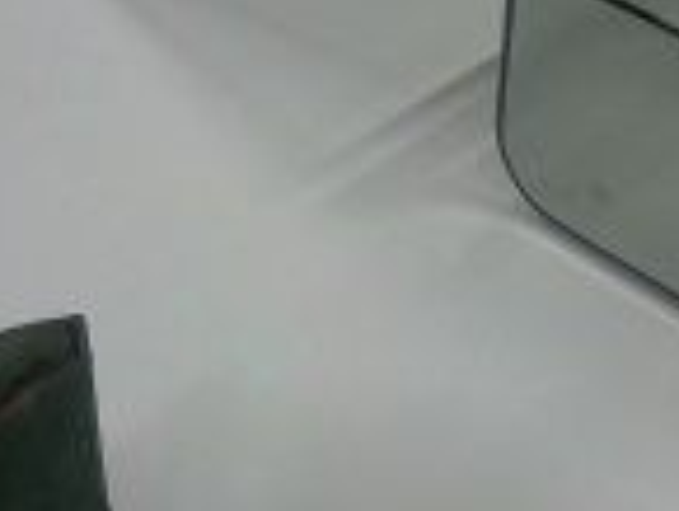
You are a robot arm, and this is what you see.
Prompt: Determine whether the spot at x=409, y=396 or the spot at x=180, y=133 is closer to the camera.
Response: spot at x=409, y=396

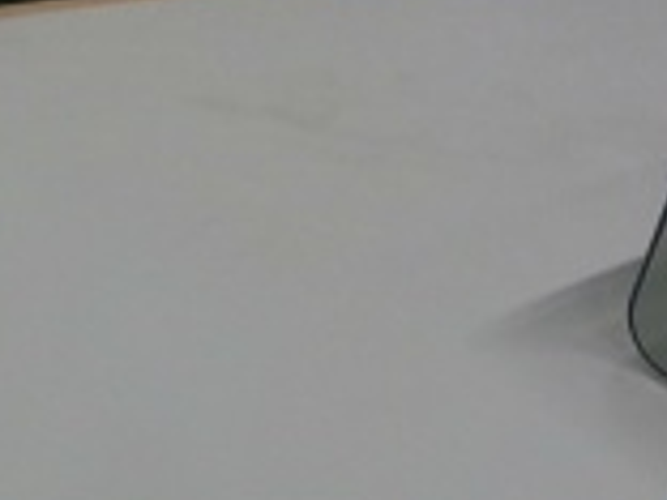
Prompt: Determine whether the spot at x=433, y=57 or the spot at x=250, y=190 is closer to the camera.
Response: spot at x=250, y=190

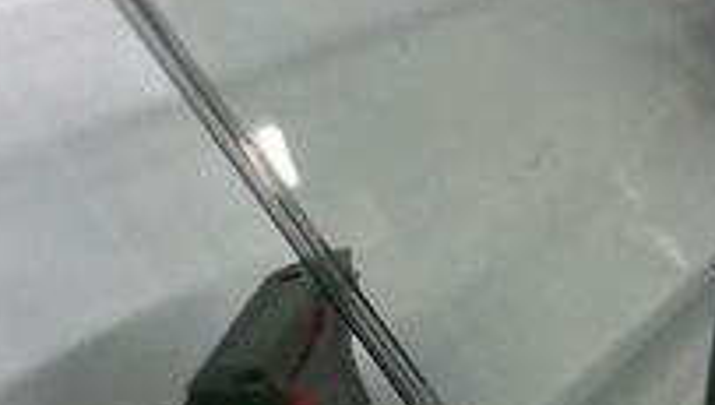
Prompt: Determine whether the spot at x=149, y=26 or the spot at x=604, y=198 is closer to the camera.
Response: spot at x=149, y=26

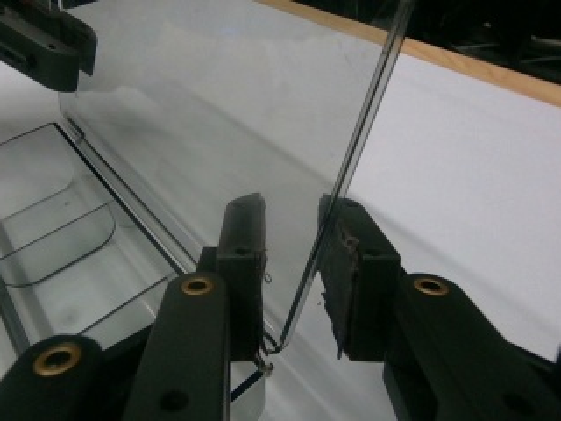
Prompt: Determine whether the spot at x=546, y=86 or the spot at x=14, y=127 is closer to the camera.
Response: spot at x=14, y=127

